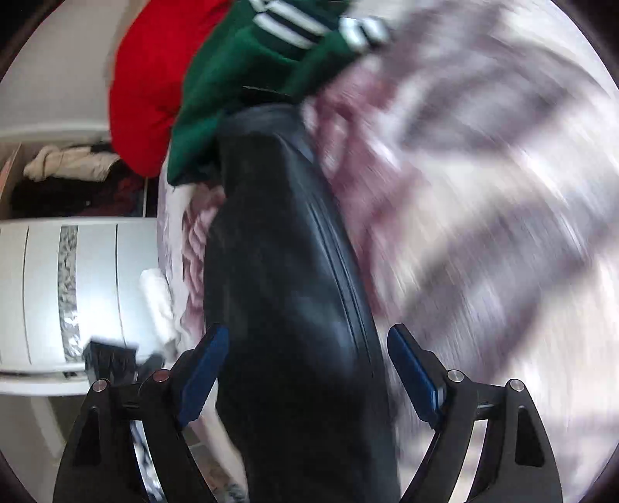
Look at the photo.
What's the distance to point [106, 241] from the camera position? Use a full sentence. The distance between the lens and point [106, 241] is 93.5 cm.
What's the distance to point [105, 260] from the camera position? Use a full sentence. The distance between the lens and point [105, 260] is 90.2 cm.
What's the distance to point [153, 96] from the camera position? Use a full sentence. The distance between the lens and point [153, 96] is 44.4 cm.
